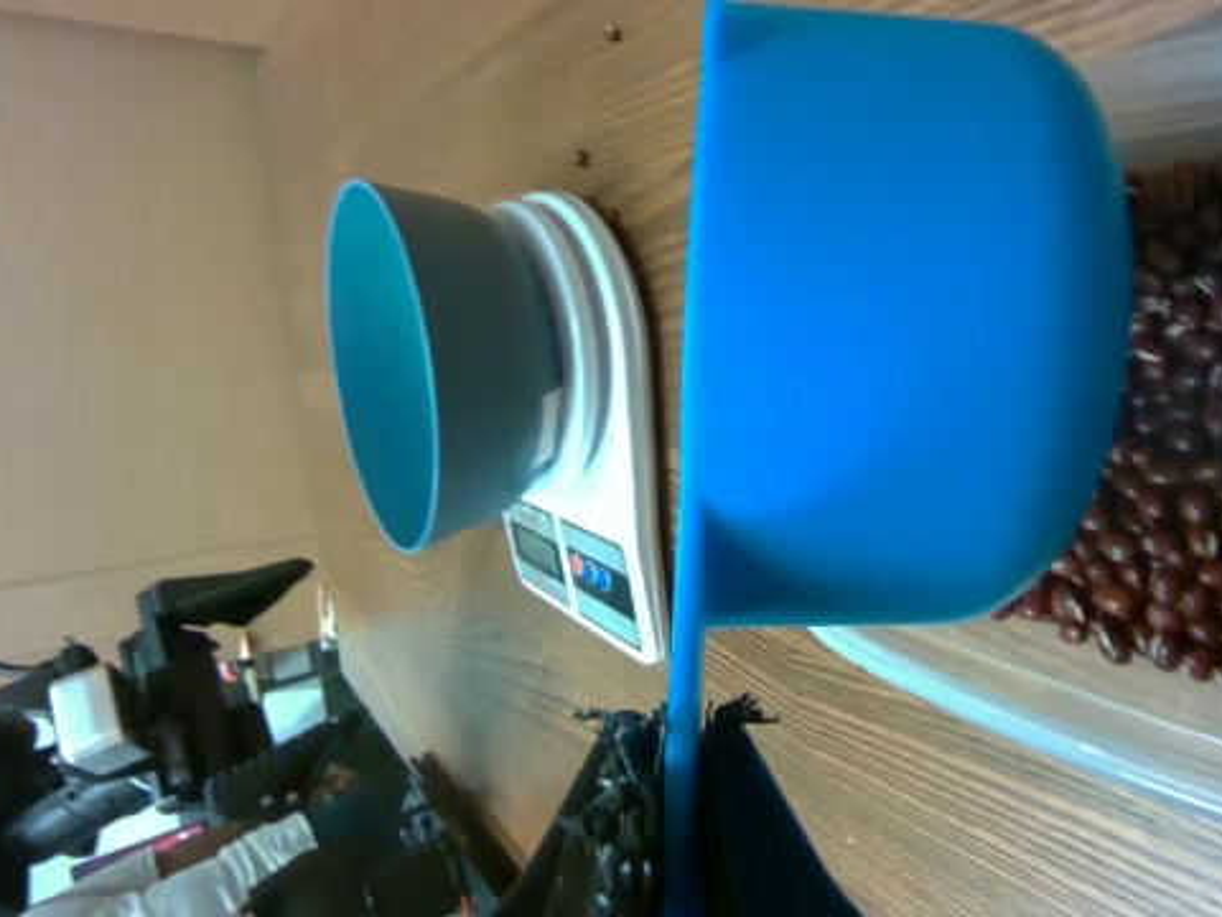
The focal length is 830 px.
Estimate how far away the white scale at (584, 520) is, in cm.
41.3
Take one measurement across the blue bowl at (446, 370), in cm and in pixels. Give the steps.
Actual size: about 13.7 cm
Opposite edges: (413, 192), (478, 522)
Size in pixels = sqrt((478 - 413)^2 + (522 - 192)^2) = 336 px
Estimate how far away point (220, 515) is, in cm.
102.5
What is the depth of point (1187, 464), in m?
0.151
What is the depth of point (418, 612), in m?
0.765
